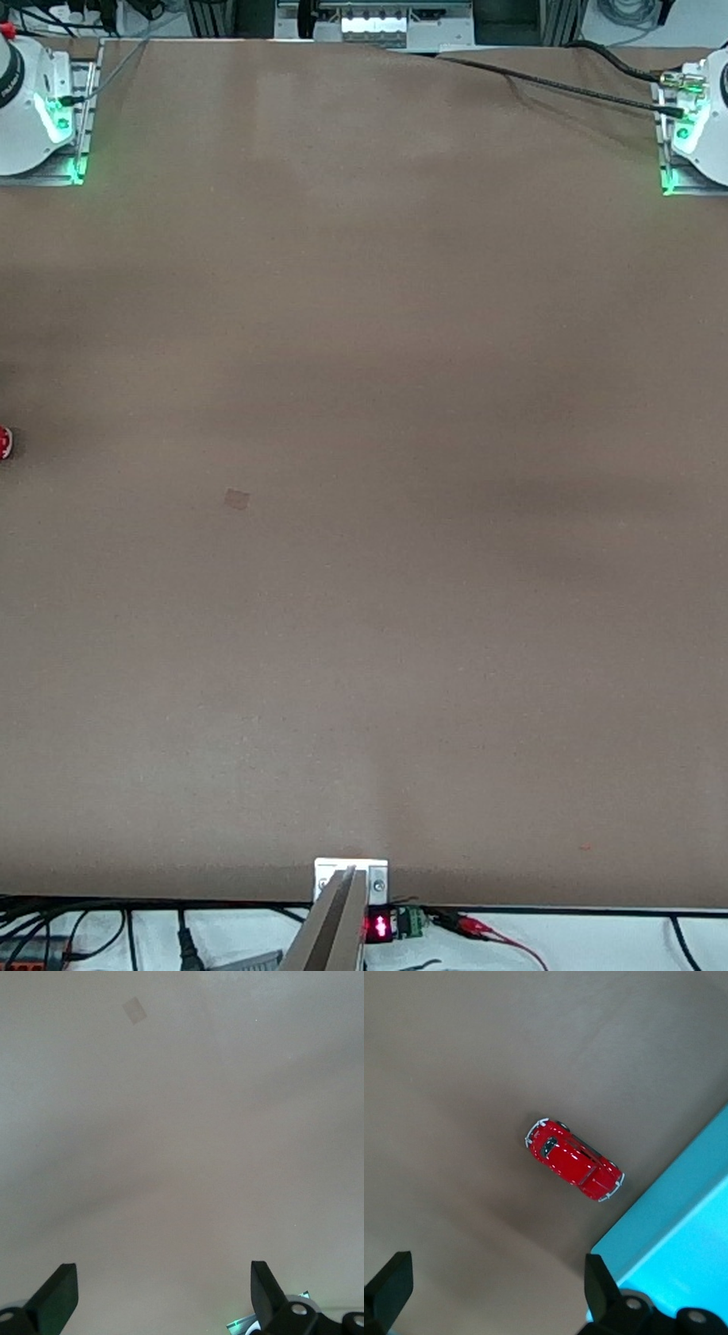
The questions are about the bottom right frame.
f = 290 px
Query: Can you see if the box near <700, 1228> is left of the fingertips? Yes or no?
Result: no
